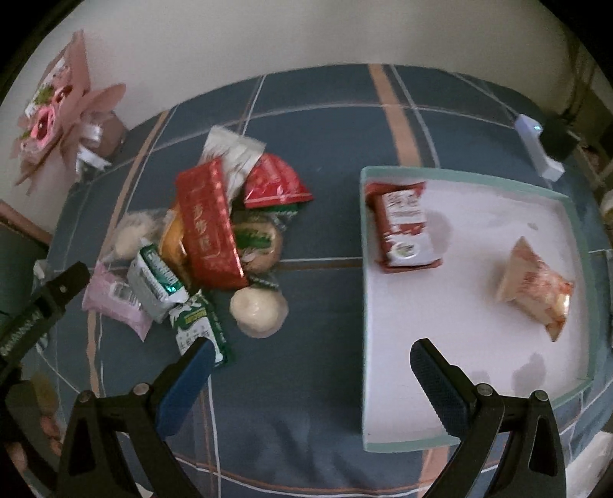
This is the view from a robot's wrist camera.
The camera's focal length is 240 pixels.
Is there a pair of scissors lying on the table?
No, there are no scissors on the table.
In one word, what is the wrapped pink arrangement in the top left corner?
Bouquet
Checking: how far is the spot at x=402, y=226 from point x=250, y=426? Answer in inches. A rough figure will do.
8 inches
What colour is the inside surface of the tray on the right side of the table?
The inside surface of the tray is white.
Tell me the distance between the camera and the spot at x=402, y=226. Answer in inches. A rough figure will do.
7 inches
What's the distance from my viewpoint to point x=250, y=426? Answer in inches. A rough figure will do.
7 inches
